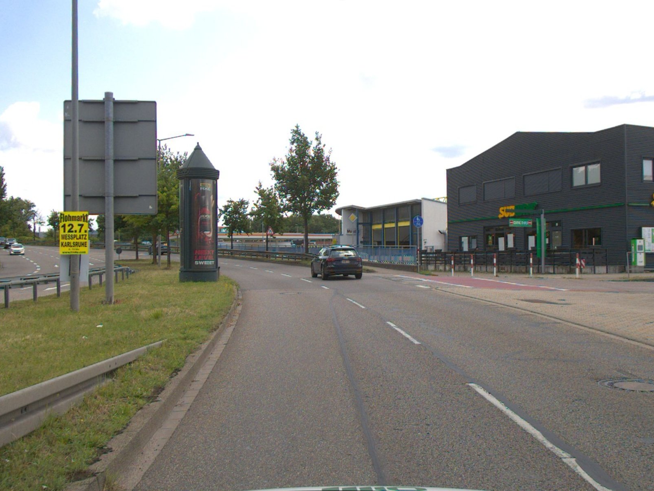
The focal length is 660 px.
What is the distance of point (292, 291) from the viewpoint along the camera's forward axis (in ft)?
79.6

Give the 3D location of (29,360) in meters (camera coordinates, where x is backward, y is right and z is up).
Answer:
(-8.93, -3.99, -1.47)

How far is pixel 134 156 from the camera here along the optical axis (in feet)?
60.3

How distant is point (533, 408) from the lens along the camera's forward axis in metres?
6.30

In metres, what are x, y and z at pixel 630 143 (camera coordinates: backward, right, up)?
(-34.15, 15.82, 5.09)

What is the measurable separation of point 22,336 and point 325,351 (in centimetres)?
554

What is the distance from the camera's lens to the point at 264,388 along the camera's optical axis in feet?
24.5

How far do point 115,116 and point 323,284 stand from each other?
12.7 m

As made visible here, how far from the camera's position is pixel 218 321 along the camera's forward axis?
1222 centimetres

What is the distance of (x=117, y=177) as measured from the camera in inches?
723

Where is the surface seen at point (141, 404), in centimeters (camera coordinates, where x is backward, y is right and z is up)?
(-598, -167, -136)

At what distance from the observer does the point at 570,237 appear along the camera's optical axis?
3801 cm

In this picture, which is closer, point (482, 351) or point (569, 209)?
point (482, 351)

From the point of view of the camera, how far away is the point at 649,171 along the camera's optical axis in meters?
34.8

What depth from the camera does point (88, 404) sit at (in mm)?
5681

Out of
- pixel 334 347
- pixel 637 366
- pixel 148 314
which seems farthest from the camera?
pixel 148 314

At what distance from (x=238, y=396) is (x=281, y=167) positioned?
42360 mm

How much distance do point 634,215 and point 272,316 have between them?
85.2 feet

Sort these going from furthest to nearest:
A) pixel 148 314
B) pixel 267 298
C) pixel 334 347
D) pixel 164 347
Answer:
pixel 267 298
pixel 148 314
pixel 334 347
pixel 164 347

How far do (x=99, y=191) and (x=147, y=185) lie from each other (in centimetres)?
131

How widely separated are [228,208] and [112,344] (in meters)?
64.1

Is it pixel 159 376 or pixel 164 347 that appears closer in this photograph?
pixel 159 376

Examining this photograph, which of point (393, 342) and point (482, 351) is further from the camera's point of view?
point (393, 342)
